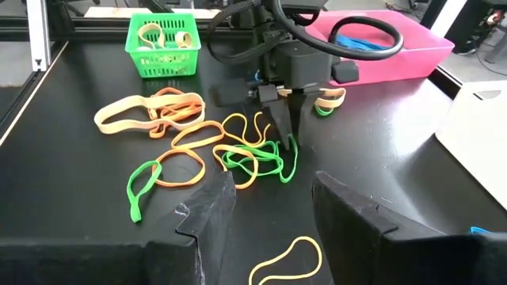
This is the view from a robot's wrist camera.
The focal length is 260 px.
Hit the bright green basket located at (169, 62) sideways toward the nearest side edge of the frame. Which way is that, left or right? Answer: left
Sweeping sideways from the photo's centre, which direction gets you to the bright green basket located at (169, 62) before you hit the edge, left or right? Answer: left
